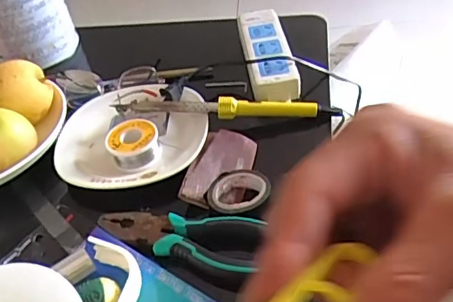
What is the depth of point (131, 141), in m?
0.528
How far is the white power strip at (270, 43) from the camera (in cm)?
65.4
